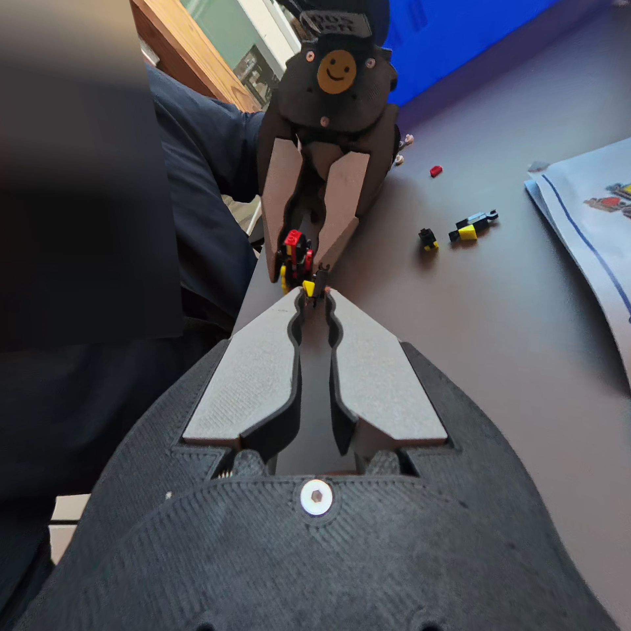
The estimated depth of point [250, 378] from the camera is 8.0 cm.
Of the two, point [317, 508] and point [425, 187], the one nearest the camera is point [317, 508].
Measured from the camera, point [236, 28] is 355.1 cm away.
